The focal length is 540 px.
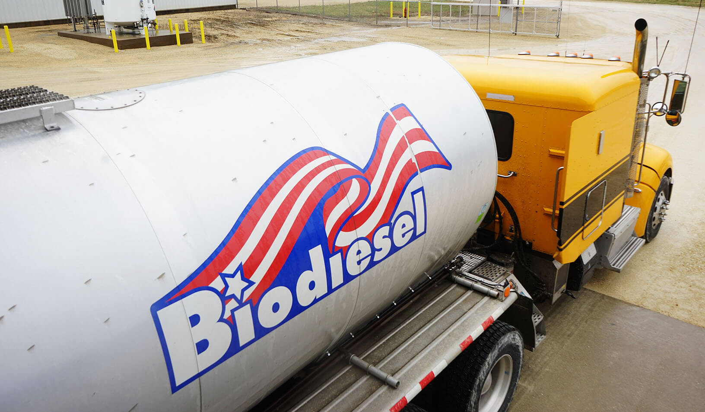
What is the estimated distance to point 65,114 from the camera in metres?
2.71

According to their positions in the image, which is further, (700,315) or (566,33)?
(566,33)

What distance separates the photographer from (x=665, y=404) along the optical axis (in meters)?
5.22

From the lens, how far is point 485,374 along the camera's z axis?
4.44 metres

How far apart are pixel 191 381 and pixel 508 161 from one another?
403cm

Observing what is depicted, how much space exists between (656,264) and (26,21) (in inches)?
1370

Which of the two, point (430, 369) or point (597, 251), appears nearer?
point (430, 369)

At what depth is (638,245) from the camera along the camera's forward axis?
756 centimetres

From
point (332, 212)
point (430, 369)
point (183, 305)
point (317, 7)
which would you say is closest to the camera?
point (183, 305)

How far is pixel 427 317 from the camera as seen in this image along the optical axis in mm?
4312

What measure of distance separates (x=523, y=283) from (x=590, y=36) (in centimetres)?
2889

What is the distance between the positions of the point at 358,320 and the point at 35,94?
7.80ft

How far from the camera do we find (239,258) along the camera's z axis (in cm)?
272

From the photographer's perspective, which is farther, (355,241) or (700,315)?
(700,315)

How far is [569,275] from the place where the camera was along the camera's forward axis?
6.50 meters

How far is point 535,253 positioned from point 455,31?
29.0 m

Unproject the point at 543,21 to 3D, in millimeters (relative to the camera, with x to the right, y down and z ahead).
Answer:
(12171, -11785, 34250)

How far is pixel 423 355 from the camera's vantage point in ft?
12.7

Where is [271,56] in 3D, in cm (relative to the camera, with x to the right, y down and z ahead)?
(-351, -650, 2339)

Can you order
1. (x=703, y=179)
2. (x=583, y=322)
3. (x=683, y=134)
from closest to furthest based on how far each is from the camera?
(x=583, y=322)
(x=703, y=179)
(x=683, y=134)

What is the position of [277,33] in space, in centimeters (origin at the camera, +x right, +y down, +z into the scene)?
(-418, -960, 2994)

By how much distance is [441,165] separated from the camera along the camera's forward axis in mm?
3979

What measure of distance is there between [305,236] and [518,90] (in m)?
3.34
